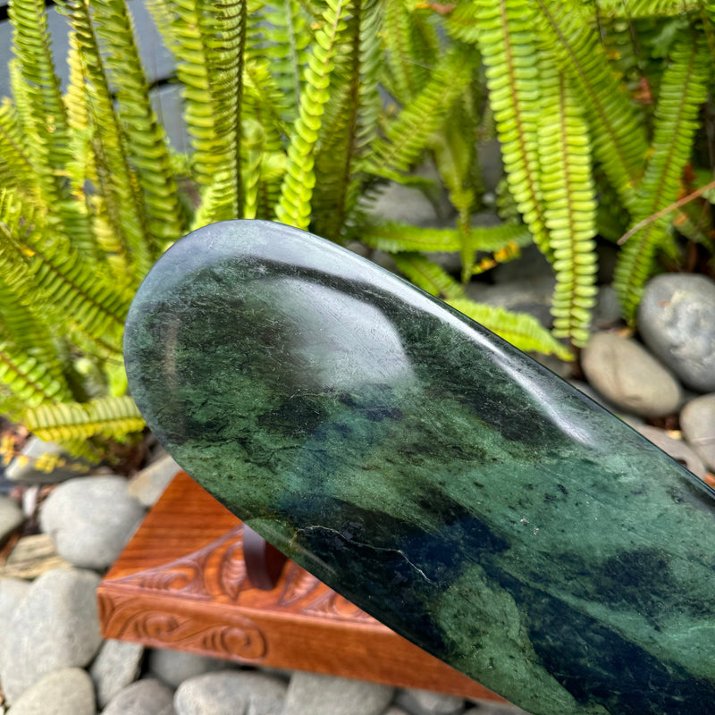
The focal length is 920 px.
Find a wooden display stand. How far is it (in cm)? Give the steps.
Position in the image: (241, 616)
Edges: (123, 555), (502, 702)
Apparent span = √((502 - 123)² + (702 - 555)²) = 407 px
True span ≈ 22.2 cm
Distance = focal length · true span / apparent span = 920 · 22.2 / 407 = 50.2 cm
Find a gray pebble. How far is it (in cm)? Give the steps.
Position in the image: (91, 519)
Edges: (51, 535), (137, 500)
Apparent span = √((137 - 51)² + (535 - 500)²) = 93 px
True span ≈ 6.0 cm
Distance = focal length · true span / apparent span = 920 · 6.0 / 93 = 59.4 cm
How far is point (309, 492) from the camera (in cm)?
40.3
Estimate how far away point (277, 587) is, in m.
0.499
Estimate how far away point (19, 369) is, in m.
0.545
